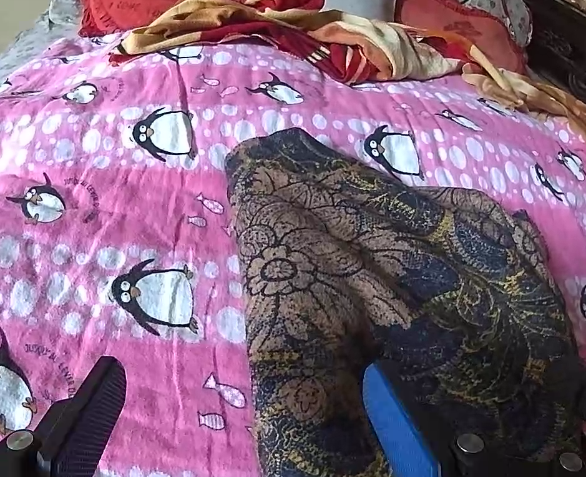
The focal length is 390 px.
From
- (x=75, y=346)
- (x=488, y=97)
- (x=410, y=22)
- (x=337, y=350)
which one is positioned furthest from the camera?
(x=410, y=22)

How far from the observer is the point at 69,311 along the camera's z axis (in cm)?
19.2

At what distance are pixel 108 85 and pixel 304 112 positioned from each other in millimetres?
178

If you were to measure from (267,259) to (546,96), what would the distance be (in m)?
0.644

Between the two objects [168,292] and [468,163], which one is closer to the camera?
[168,292]

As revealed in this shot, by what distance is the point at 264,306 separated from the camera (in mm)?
169

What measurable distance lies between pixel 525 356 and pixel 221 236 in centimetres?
20.6

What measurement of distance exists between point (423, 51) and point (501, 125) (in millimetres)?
148

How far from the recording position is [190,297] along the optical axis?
219mm

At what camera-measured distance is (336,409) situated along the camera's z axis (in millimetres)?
140

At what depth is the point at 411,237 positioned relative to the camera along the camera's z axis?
0.214 m

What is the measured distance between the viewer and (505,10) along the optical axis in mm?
882

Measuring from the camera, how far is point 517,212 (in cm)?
27.9

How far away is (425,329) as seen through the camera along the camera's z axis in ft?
0.593

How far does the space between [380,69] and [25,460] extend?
43.1cm

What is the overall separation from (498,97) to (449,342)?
42.6 cm

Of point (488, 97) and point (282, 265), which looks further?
point (488, 97)

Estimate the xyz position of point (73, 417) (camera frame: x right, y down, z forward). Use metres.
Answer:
(-0.050, 0.041, 0.071)

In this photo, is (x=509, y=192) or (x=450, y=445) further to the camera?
(x=509, y=192)

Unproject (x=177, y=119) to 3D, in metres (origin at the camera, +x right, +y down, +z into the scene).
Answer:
(-0.089, -0.096, 0.285)

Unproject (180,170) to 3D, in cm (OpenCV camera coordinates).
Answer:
(-8.3, -5.2, 27.4)

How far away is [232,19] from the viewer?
358 mm

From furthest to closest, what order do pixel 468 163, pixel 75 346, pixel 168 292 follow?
pixel 468 163 → pixel 168 292 → pixel 75 346
